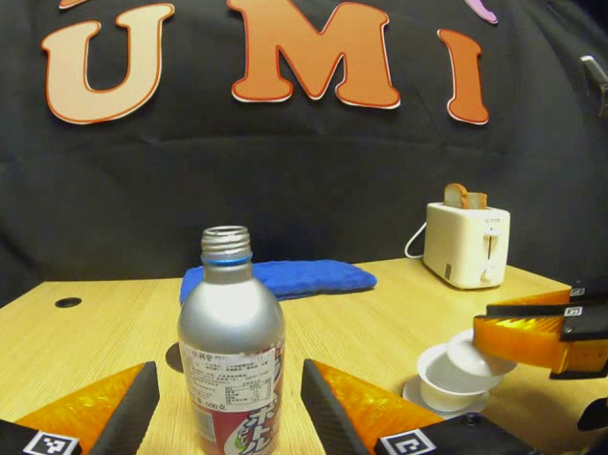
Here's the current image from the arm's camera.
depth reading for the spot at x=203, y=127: 48.5 cm
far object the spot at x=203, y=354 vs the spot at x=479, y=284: The spot at x=479, y=284
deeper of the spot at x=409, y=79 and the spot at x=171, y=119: The spot at x=409, y=79
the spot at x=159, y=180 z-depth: 49.1 cm
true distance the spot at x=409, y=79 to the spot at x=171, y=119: 50.1 cm
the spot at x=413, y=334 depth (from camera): 34.9 cm
